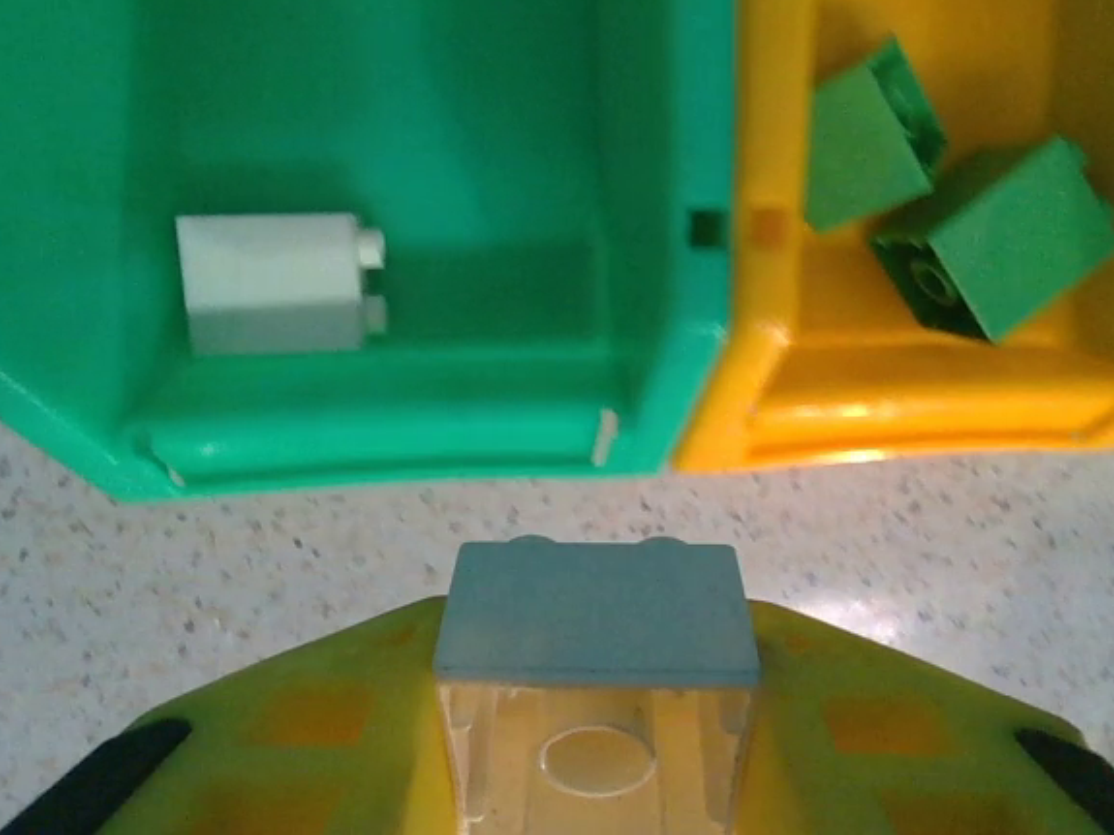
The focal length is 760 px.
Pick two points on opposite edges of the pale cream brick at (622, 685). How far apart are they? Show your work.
Physical span: about 3.1 cm
Opposite edges: (438, 685), (756, 685)
Span in the image = 756 - 438 = 318 px
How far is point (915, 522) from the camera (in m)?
0.221
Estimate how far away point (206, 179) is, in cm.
17.7
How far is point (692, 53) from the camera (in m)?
0.113
